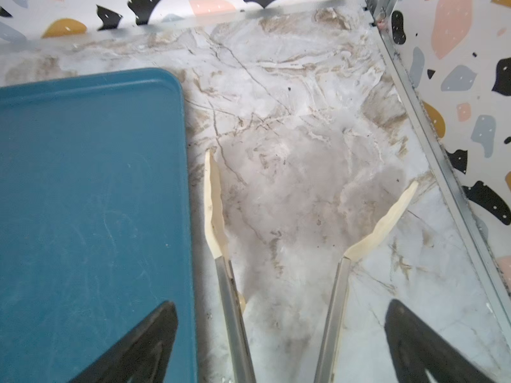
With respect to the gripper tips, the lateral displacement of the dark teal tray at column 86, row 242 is 16 centimetres to the left.
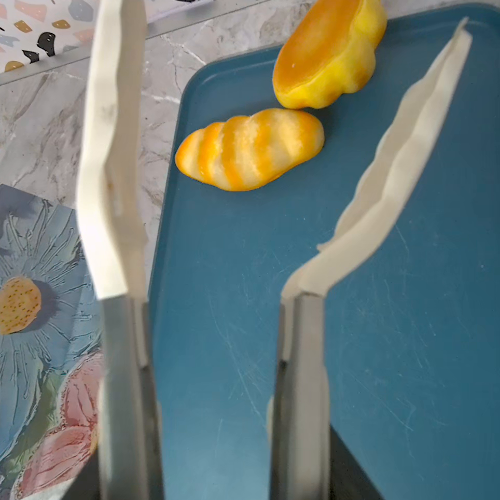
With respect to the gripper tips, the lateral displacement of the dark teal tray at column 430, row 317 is 14 centimetres to the right.
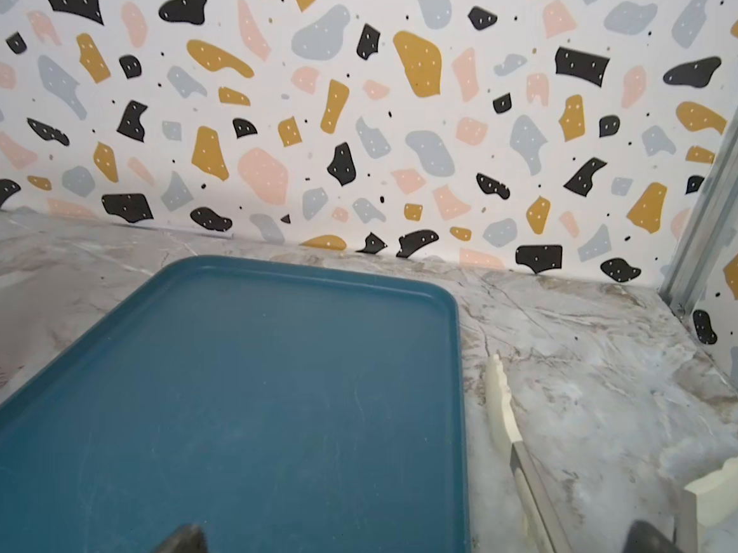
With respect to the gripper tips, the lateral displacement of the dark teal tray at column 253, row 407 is 10 centimetres to the left.
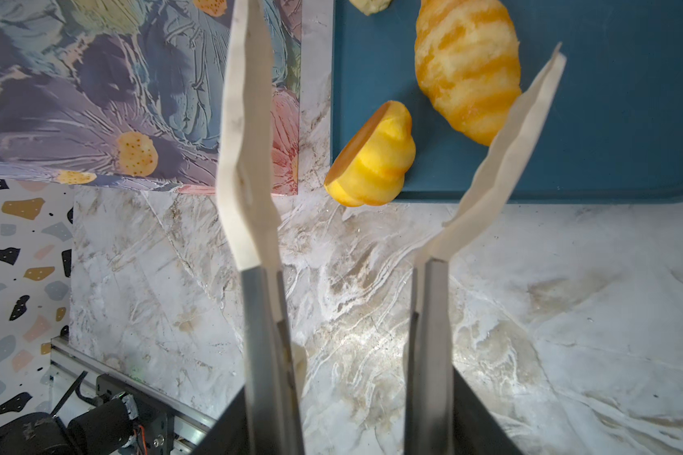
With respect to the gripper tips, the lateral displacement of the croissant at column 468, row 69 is 8 centimetres to the right.
